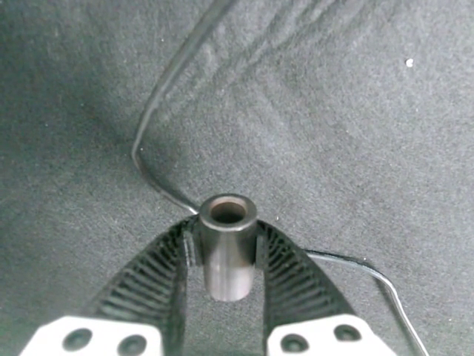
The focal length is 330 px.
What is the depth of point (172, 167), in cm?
16.4
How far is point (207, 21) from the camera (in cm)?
13.1
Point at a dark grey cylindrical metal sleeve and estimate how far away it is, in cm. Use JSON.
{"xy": [227, 215], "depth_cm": 12.6}
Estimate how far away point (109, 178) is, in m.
0.167
